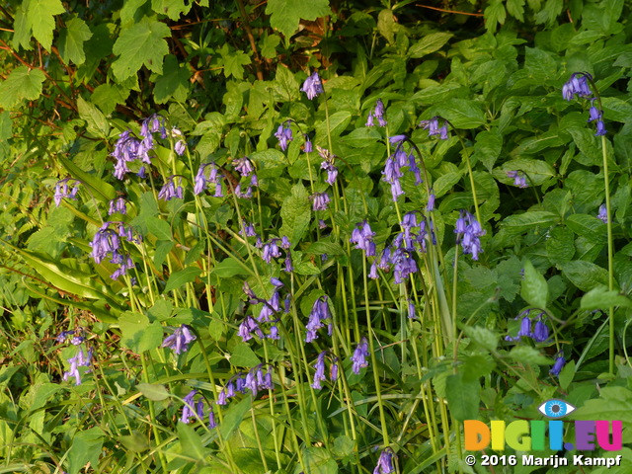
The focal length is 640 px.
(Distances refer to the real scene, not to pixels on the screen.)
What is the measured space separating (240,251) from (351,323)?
0.58 m

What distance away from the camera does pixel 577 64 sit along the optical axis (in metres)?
1.91

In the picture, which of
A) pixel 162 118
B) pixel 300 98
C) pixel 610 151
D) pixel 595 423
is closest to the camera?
pixel 595 423

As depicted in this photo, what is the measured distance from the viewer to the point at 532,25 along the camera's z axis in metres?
3.67

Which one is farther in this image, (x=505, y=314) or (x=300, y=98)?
(x=300, y=98)

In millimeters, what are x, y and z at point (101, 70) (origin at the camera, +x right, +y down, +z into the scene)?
(-1392, -1078, 4117)

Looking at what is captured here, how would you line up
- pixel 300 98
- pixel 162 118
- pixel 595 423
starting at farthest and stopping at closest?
pixel 300 98, pixel 162 118, pixel 595 423

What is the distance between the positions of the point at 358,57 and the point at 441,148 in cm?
109

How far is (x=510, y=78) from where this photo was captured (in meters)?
2.92

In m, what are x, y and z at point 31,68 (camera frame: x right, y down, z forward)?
(-1.59, -0.94, 3.55)

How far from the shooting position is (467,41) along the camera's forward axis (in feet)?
11.6

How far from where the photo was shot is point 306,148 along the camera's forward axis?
2.61m

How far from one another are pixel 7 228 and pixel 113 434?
7.11ft

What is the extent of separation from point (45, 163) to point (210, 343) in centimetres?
225

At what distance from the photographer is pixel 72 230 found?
11.3ft

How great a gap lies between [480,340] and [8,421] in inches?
99.4

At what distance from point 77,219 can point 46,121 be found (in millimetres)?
1032

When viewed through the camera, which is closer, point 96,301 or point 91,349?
point 91,349

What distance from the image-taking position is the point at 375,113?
2629 millimetres

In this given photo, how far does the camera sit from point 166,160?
138 inches

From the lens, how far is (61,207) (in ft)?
10.9

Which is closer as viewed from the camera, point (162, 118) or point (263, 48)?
point (162, 118)

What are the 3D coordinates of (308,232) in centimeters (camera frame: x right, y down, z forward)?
(-4, -2, 313)
